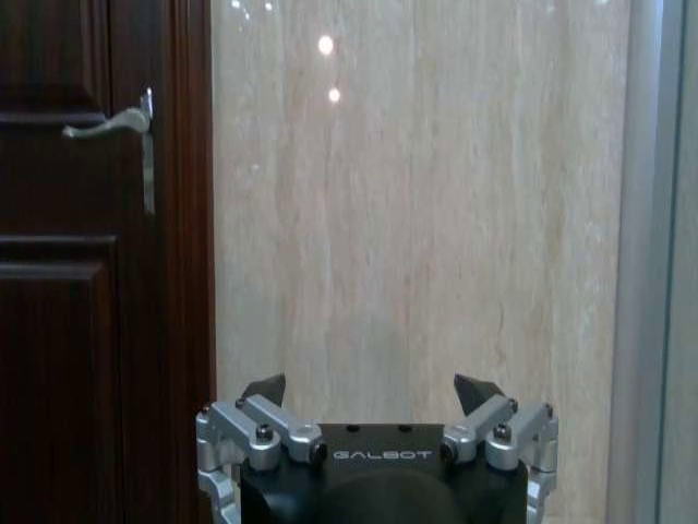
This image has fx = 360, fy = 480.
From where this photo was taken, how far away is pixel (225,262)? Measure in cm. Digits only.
43.0
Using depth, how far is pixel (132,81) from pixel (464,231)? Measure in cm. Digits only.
49.3
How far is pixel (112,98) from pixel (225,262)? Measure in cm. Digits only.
27.9
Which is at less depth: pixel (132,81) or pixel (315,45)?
pixel (315,45)
